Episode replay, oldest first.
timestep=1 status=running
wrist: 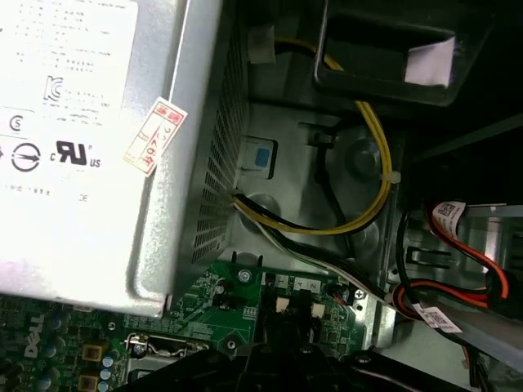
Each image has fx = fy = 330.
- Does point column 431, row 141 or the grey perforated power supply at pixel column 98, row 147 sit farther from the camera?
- My answer is point column 431, row 141.
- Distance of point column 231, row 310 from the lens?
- 202 mm or so.
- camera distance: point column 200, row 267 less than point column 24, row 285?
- No.
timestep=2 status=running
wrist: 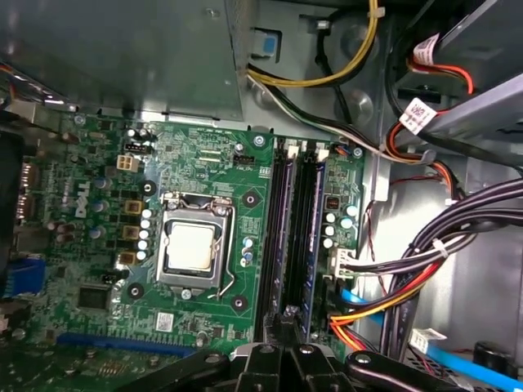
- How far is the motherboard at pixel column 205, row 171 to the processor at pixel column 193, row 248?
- It comes to 55 mm.
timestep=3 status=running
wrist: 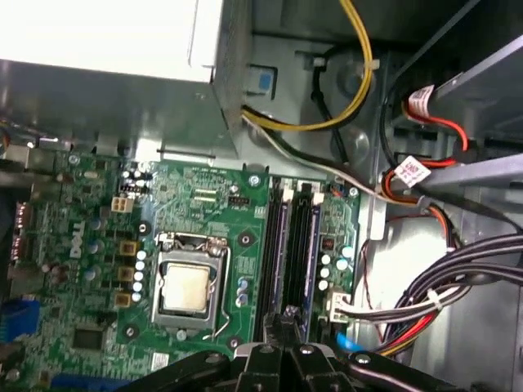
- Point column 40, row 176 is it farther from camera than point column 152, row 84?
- Yes.
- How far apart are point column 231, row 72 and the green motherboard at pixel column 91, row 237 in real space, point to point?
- The distance is about 168 mm.
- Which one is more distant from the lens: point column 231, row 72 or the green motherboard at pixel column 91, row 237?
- The green motherboard at pixel column 91, row 237 is further away.
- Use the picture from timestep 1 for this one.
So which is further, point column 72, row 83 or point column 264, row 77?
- Point column 264, row 77 is the farther one.
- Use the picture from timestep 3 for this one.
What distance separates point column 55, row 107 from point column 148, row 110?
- They're about 49 mm apart.
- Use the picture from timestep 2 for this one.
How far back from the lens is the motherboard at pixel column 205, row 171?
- The camera is 237 mm from the motherboard at pixel column 205, row 171.
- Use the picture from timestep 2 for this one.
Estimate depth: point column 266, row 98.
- That's 249 mm.
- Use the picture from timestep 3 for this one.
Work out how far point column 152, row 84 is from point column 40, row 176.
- About 160 mm, straight-line.
